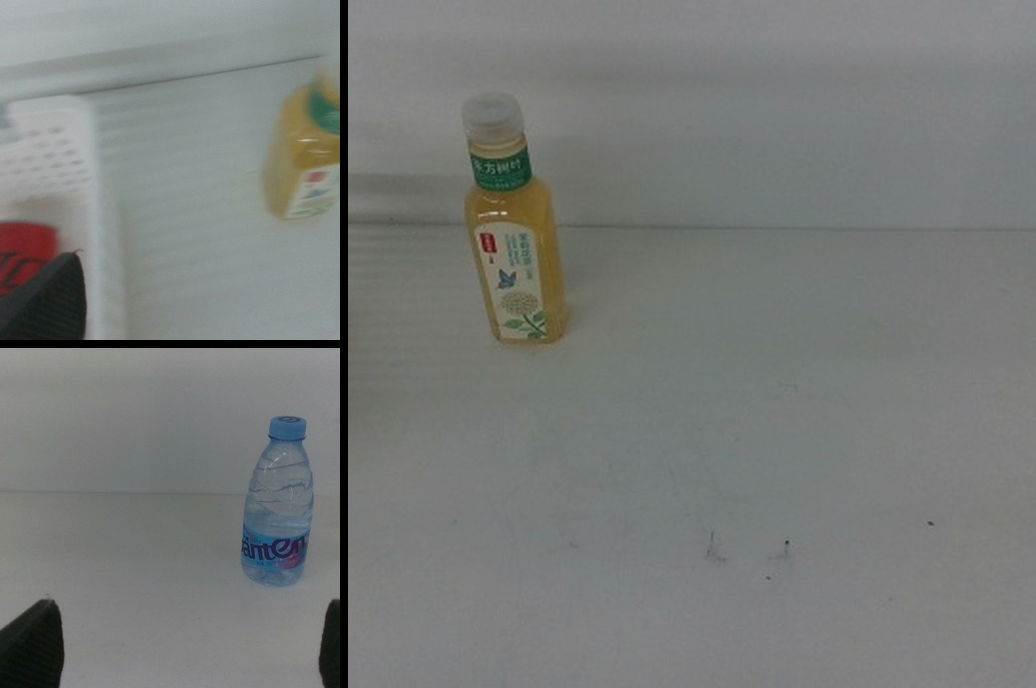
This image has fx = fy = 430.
1. Straight-line distance, gripper fingertips to the yellow tea bottle at x=328, y=142? [centimetres]
16.6 cm, roughly.
2. What's the approach distance from the fingertips to the red can at x=12, y=269? [centimetres]
About 15.9 cm.
3. Lateral offset direction of the red can at x=12, y=269 relative to the TCP: left or right?
Left, no doubt.
